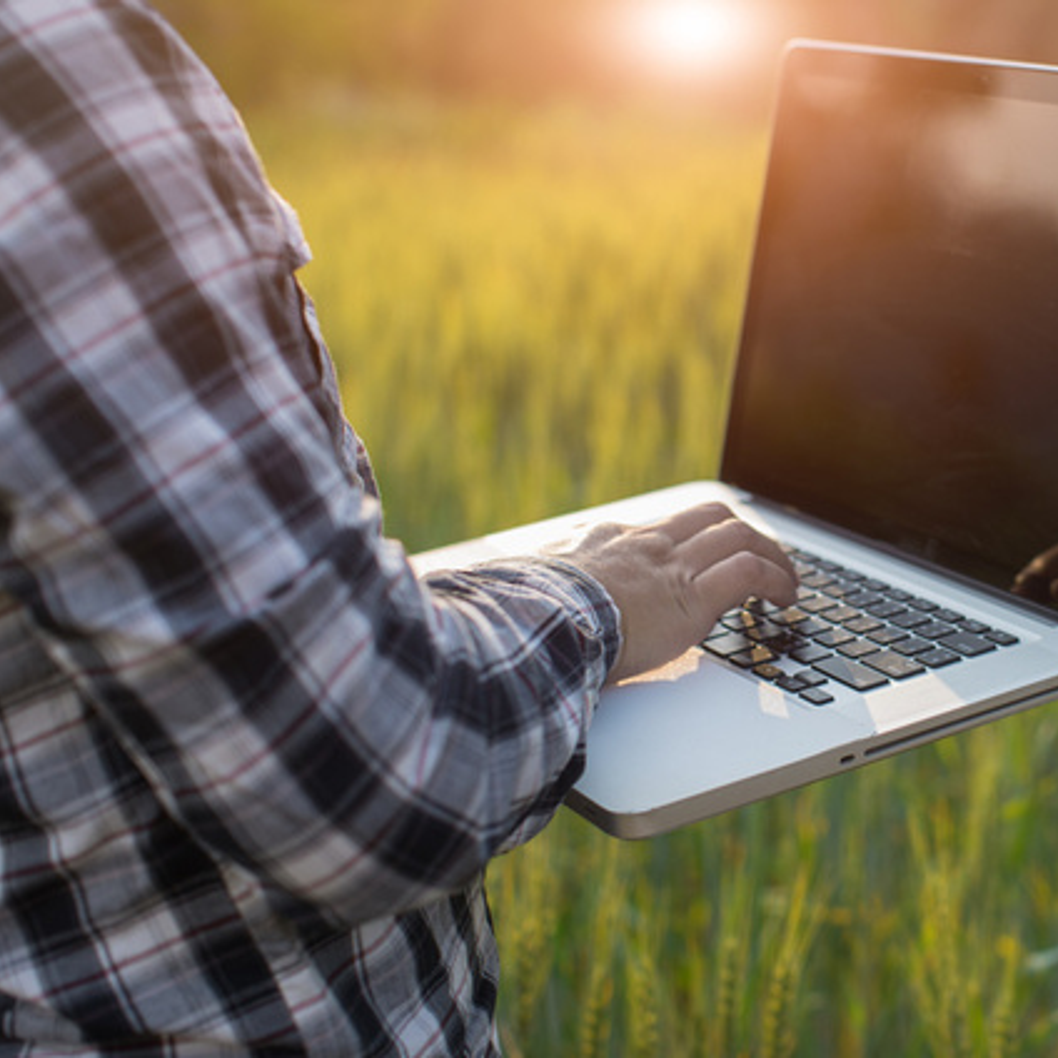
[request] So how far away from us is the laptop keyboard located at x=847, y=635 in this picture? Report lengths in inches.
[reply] I'd estimate 43 in.
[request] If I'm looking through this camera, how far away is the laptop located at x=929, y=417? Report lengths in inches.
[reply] It's 47 in away.
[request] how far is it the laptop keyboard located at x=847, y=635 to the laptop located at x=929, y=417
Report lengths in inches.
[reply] Around 6 in, point to point.
